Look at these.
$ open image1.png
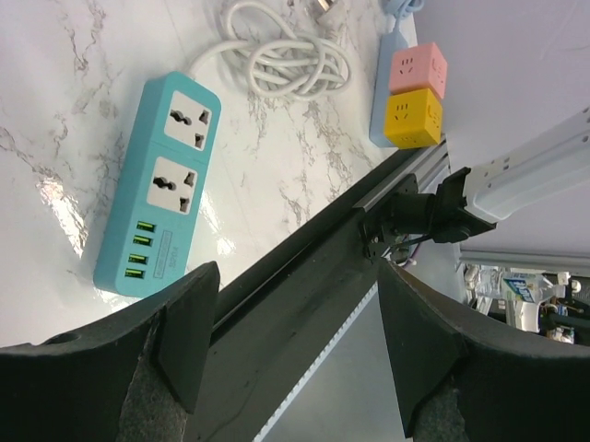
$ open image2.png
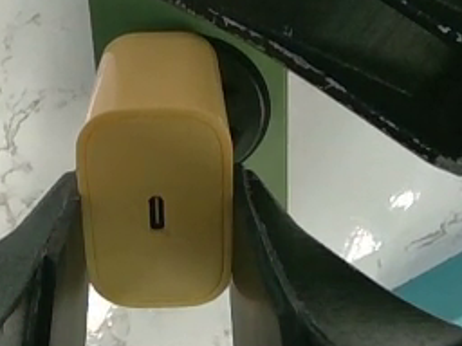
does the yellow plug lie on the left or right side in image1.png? right
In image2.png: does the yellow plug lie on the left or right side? left
